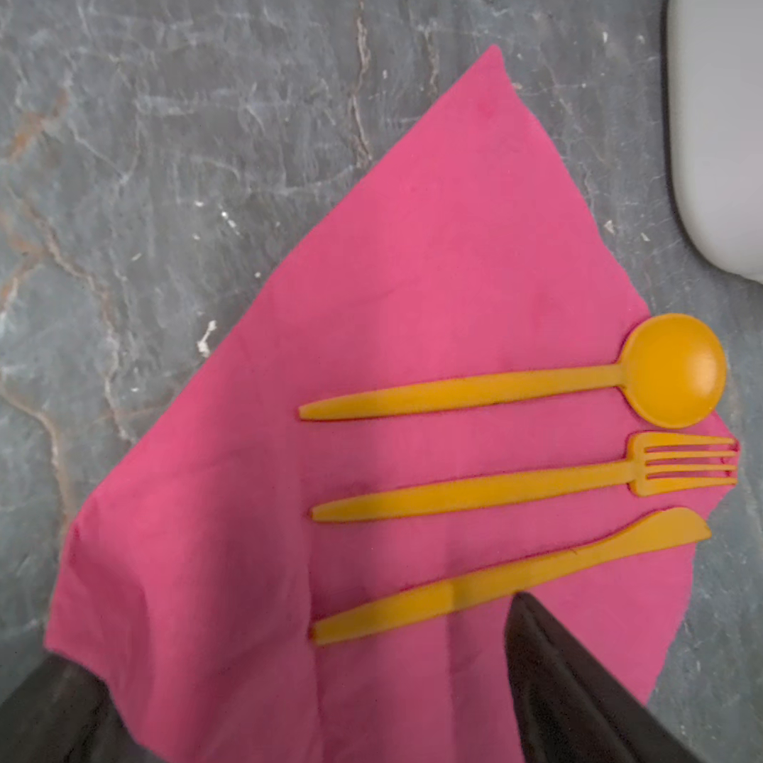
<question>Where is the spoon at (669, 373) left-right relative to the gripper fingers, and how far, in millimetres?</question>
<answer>133 mm right</answer>
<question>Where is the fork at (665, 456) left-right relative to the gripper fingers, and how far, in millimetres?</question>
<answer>139 mm right</answer>
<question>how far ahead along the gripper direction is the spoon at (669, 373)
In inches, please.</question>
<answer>3.7 in</answer>
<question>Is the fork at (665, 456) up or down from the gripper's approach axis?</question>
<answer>down</answer>
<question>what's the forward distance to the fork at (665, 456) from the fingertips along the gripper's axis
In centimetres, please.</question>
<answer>8.9 cm</answer>
